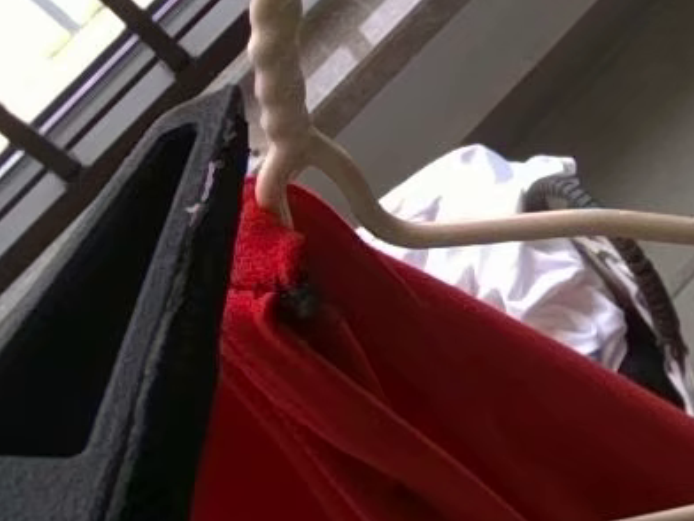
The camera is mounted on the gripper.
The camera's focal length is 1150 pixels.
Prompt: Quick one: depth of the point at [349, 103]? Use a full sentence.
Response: Along the camera's viewing axis, the point at [349, 103] is 98.7 centimetres out.

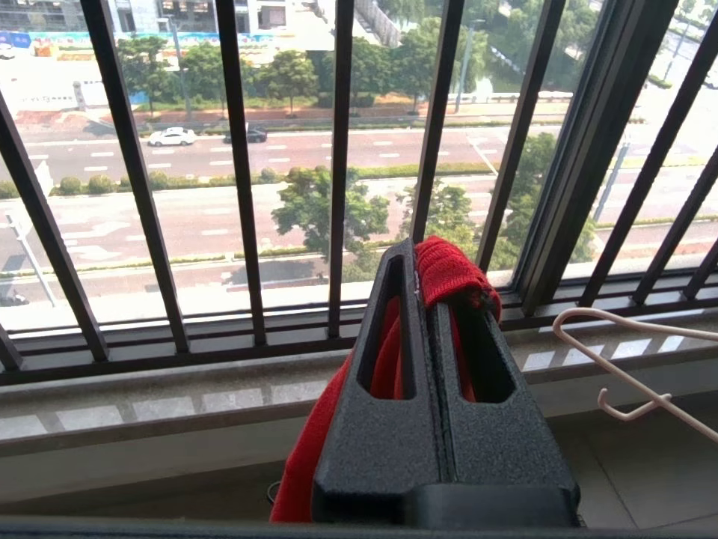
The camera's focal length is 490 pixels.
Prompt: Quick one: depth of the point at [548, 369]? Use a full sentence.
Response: Along the camera's viewing axis, the point at [548, 369] is 93.3 centimetres out.

